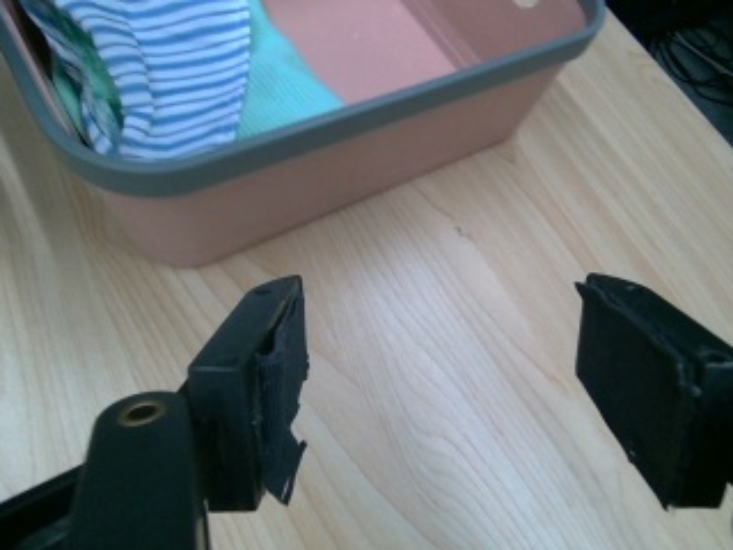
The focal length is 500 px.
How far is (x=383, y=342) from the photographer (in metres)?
0.25

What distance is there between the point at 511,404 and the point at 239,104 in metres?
0.21

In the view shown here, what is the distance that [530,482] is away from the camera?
0.23 metres

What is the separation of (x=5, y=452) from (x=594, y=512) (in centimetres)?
25.4

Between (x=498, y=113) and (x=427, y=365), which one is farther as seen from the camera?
(x=498, y=113)

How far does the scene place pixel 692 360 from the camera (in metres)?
0.07

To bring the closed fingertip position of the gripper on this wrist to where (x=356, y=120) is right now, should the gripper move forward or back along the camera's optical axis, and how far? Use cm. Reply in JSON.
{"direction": "forward", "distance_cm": 8.3}

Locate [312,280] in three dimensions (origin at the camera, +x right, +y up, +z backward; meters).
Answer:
(-0.027, -0.003, -0.256)

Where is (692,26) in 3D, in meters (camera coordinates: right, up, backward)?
(1.114, 0.849, -1.613)

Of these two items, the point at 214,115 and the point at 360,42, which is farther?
the point at 360,42

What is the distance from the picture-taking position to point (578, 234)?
29.8cm

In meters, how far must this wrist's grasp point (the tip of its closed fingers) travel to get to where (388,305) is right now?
0.15

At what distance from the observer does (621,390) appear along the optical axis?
0.08 meters

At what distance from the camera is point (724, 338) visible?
28.4 centimetres

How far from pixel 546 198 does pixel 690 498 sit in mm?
260

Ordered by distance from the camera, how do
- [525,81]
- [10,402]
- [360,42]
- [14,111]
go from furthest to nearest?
[360,42] → [14,111] → [525,81] → [10,402]

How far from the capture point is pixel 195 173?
0.17m

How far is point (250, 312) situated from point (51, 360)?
7.04 inches

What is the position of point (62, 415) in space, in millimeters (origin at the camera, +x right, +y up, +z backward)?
(-124, -58, -213)

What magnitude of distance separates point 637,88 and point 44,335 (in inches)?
16.37

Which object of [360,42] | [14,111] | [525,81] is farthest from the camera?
[360,42]

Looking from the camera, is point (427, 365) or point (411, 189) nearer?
point (427, 365)

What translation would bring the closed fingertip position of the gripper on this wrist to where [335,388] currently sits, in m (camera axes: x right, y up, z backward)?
(-0.030, -0.047, -0.123)

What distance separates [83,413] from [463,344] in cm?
17.4

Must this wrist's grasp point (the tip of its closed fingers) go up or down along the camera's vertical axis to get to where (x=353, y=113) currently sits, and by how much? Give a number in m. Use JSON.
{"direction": "up", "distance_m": 0.068}

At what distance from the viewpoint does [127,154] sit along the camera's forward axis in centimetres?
23.3

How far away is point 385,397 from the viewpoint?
23.6cm
